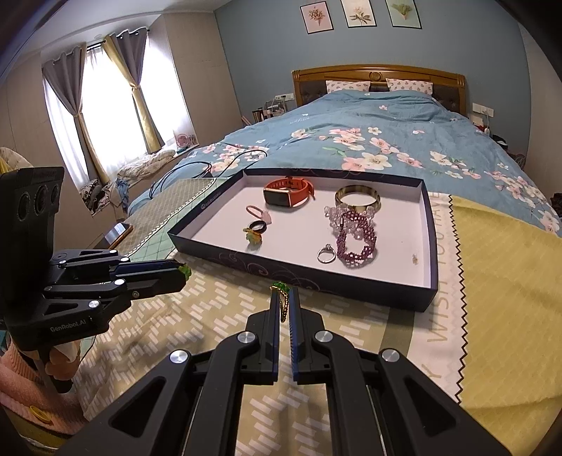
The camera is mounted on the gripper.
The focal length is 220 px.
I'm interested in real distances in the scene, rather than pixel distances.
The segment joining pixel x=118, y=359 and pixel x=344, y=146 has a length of 68 cm.
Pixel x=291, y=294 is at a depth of 11 cm.
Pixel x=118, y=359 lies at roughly 15 cm from the camera.
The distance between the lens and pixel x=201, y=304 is 19 cm.
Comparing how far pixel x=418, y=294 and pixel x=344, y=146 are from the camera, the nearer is pixel x=418, y=294.
